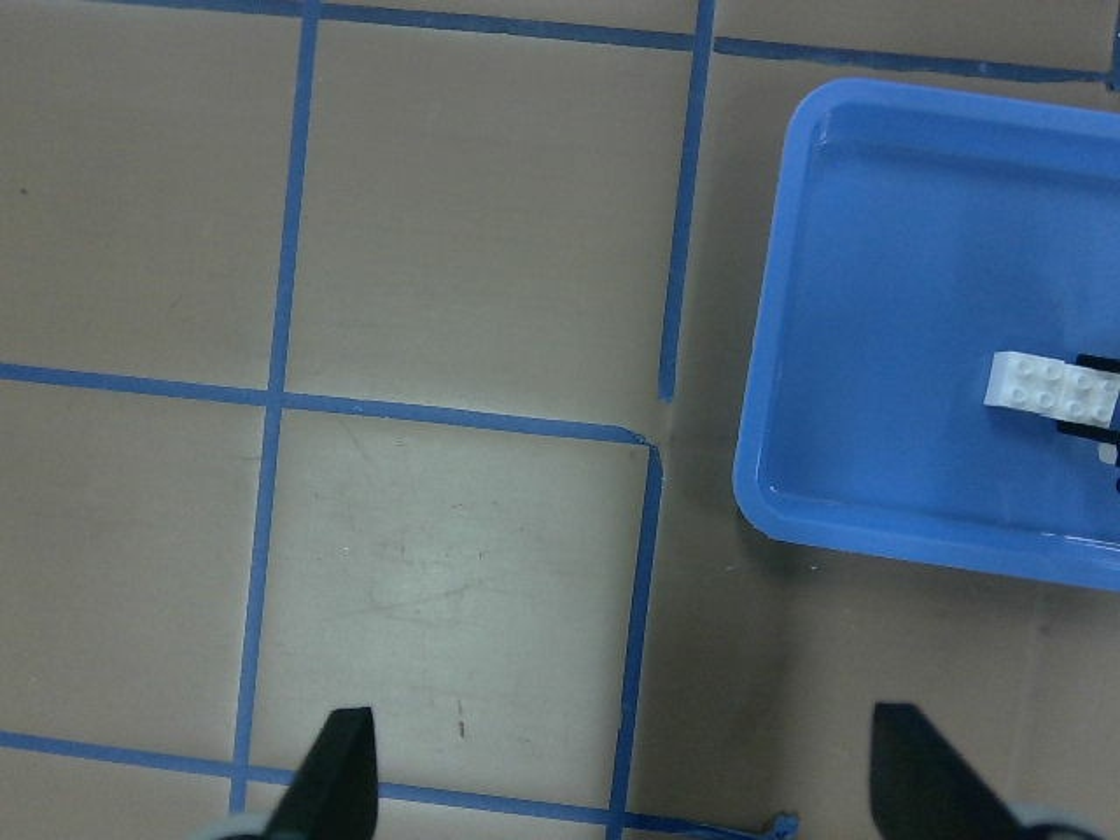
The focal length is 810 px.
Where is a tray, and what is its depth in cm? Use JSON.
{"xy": [910, 352], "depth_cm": 49.0}
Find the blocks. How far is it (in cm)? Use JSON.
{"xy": [1050, 385], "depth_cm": 46.7}
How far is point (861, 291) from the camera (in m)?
0.489
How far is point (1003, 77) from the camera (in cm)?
48.5
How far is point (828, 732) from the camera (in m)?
0.501
